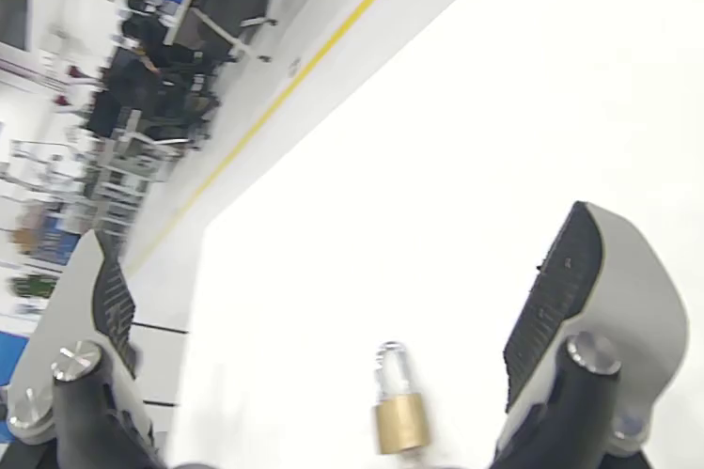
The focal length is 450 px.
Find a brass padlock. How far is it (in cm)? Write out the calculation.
Pixel: (402, 429)
Edges: (394, 342), (404, 452)
Span in the image = sqrt((404 - 394)^2 + (452 - 342)^2) = 110 px
True span: about 7.6 cm
Distance from the camera = focal length * true span / span in the image = 450 * 7.6 / 110 = 31.1 cm
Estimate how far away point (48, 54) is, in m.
6.313
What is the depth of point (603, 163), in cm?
24.5
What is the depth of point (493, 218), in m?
0.301
